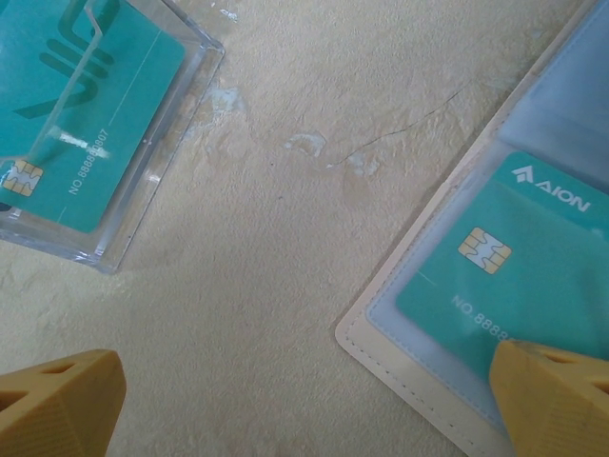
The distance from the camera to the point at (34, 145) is 132 mm.
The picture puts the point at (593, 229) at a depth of 95 mm.
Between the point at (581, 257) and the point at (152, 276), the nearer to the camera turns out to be the point at (581, 257).
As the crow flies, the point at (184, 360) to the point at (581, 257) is 124 mm.
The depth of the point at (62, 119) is 135 mm.
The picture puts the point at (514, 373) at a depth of 85 mm.
